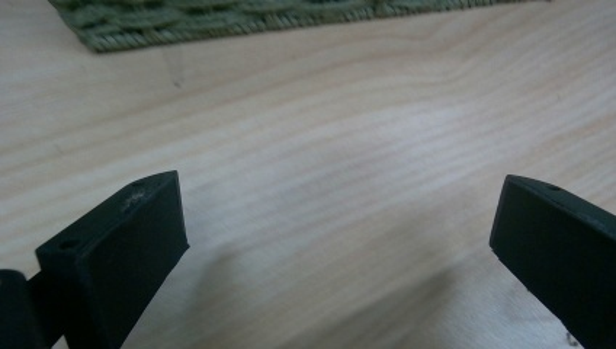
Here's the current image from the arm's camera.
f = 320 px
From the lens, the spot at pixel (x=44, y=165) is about 120 millimetres away.
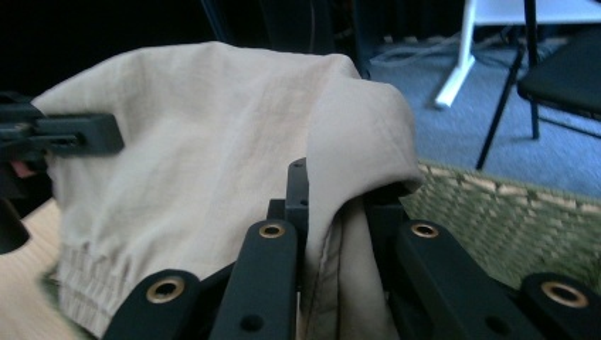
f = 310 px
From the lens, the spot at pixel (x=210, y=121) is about 162 millimetres away.
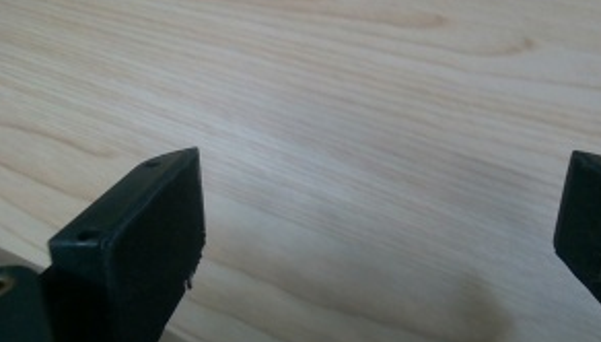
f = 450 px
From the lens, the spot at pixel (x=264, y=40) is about 170 millimetres away.
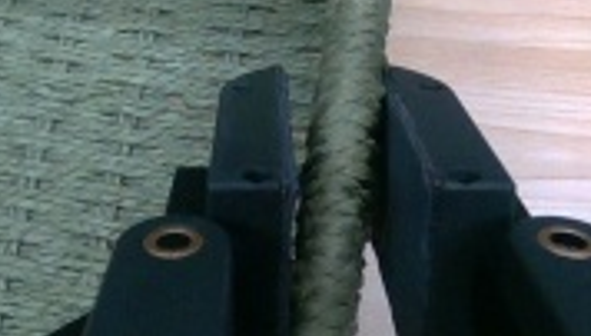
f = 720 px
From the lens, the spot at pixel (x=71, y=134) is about 211 millimetres away.
